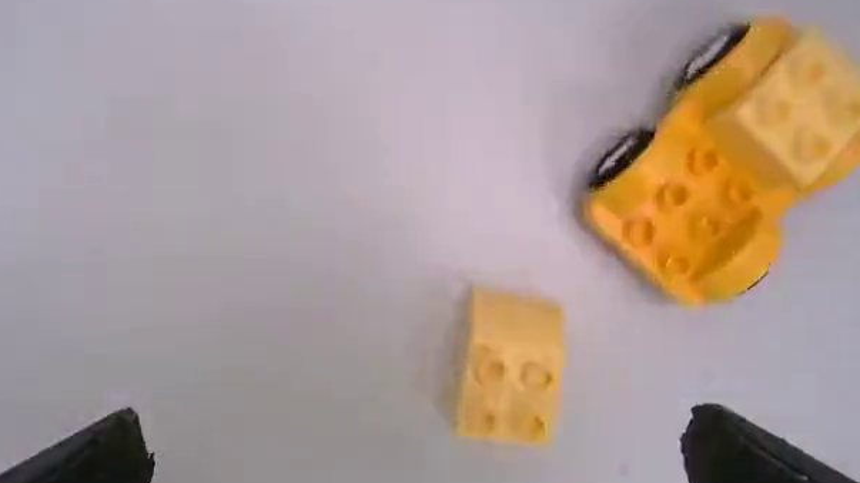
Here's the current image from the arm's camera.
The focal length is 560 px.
Operator: Is the x-value of the paler yellow block at (800, 110) larger than that of the loose yellow block at (511, 365) in the image?
Robot: Yes.
Operator: Seen from the camera, would moving rightward make the gripper's sideways miss of the paler yellow block at (800, 110) worse?
Robot: No.
